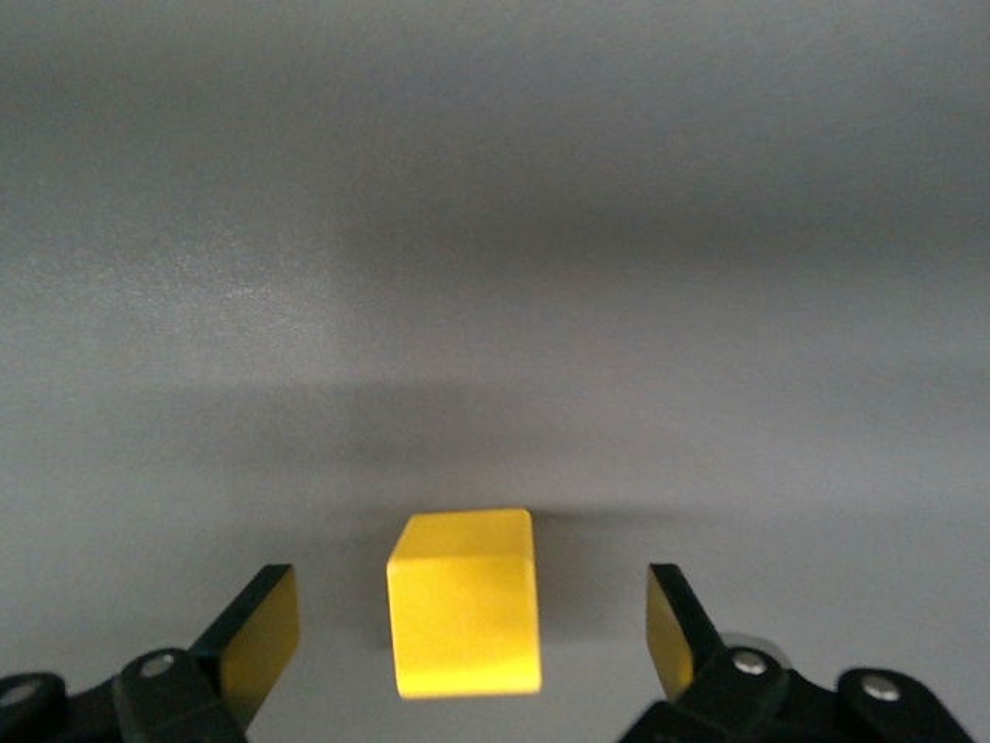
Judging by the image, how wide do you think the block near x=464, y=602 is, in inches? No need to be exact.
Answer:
Somewhere near 2 inches.
